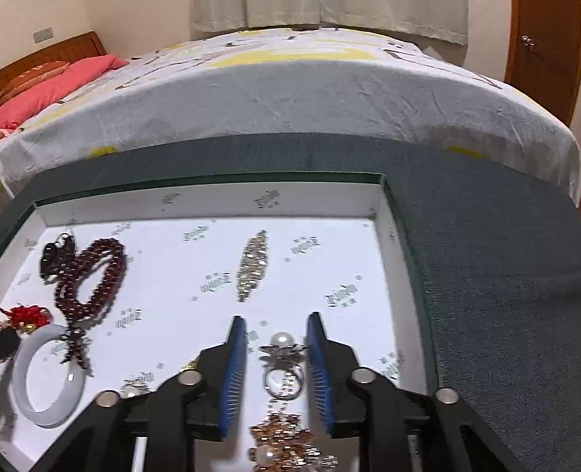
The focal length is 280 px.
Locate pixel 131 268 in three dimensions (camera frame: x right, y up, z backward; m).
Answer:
(-0.109, -0.021, -0.168)

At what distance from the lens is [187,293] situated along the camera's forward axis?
6.01 inches

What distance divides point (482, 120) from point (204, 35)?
1.724 metres

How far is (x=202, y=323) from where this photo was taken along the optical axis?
0.138 meters

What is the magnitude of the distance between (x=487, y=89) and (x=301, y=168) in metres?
0.294

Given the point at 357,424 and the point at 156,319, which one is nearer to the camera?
the point at 357,424

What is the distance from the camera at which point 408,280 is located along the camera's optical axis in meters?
0.123

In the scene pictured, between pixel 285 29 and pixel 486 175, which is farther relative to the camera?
pixel 285 29

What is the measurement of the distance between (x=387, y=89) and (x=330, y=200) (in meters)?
0.222

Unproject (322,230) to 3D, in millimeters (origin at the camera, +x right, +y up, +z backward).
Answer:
(21, 4, -183)

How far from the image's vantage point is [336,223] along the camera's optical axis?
0.187m

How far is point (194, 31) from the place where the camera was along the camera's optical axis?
4.444 ft

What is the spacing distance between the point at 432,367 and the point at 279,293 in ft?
0.291

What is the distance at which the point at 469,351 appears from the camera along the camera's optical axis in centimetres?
11.8

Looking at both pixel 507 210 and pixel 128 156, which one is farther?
pixel 128 156

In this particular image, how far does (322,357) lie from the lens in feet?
0.288

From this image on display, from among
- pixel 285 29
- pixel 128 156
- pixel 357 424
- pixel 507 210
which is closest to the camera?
pixel 357 424

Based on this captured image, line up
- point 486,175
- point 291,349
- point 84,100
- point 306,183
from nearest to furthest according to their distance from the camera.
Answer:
point 291,349 < point 306,183 < point 486,175 < point 84,100

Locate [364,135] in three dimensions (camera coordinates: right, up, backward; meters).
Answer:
(0.096, 0.129, -0.334)

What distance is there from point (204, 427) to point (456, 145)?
0.399 m

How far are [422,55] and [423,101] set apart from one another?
39.3 centimetres

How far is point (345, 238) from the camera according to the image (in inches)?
6.96

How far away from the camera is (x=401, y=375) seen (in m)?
0.109
